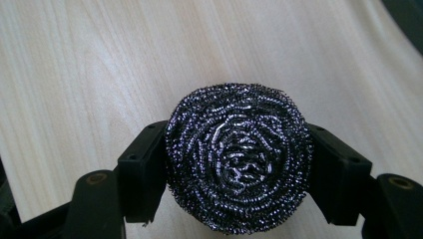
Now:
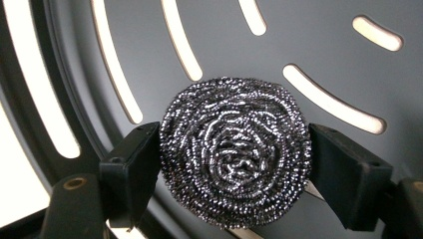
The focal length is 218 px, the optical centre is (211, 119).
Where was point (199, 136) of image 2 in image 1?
moved
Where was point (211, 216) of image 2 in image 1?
on the gripper
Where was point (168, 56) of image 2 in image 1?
out of view
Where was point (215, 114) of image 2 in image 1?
moved
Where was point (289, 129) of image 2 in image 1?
moved
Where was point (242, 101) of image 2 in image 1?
moved
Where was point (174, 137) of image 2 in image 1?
moved
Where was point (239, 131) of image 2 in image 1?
moved
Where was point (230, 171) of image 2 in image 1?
moved
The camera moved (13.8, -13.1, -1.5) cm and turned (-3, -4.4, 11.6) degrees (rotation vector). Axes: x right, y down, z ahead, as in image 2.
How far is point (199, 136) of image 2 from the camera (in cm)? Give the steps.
Same point in image 1: it moved, so can't triangulate
Depth by eye: about 7.1 cm
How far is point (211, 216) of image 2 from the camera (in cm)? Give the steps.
Same point in image 1: it moves with the camera, so can't triangulate
Depth by eye: about 7.3 cm
